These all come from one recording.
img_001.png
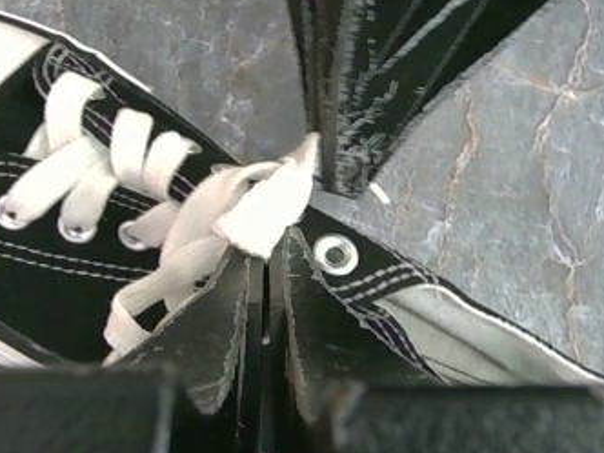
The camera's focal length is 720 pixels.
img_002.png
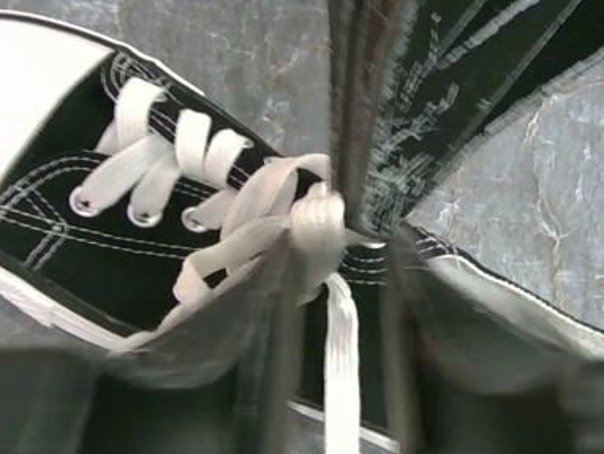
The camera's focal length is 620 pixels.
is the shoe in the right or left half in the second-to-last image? left
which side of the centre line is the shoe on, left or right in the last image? left
